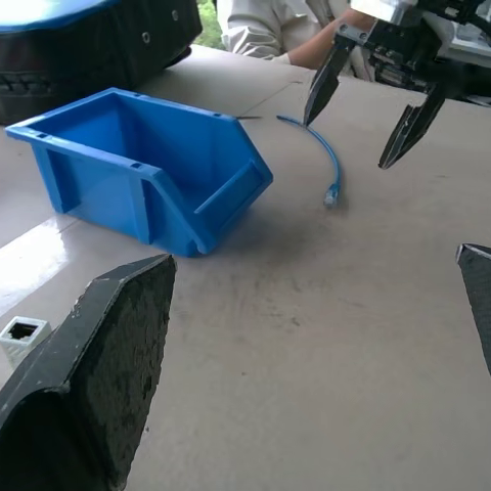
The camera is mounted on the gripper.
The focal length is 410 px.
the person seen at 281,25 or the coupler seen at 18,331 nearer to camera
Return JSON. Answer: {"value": "coupler"}
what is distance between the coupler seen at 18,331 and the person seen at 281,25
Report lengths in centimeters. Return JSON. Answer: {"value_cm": 103.5}
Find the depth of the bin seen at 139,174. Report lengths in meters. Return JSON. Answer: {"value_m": 0.263}
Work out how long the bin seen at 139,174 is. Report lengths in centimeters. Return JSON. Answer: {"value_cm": 18.7}
